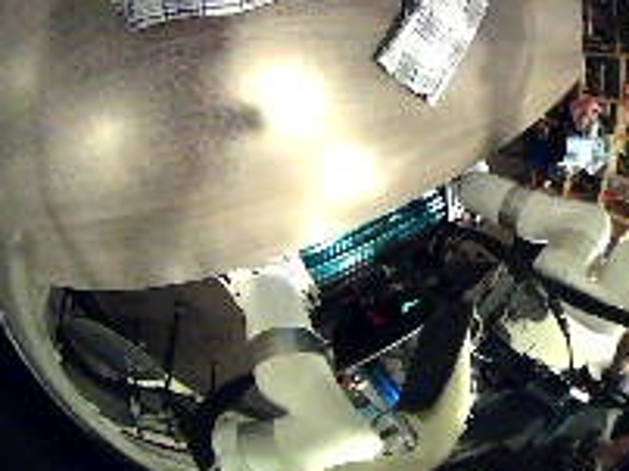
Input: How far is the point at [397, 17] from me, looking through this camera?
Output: Close to 165 mm.
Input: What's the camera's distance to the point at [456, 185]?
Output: I'd estimate 447 mm.
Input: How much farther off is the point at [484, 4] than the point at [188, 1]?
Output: It's 37 mm deeper.
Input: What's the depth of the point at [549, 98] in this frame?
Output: Roughly 305 mm.
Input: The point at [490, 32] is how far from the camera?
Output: It's 189 mm away.
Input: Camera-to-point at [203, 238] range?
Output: That's 272 mm.
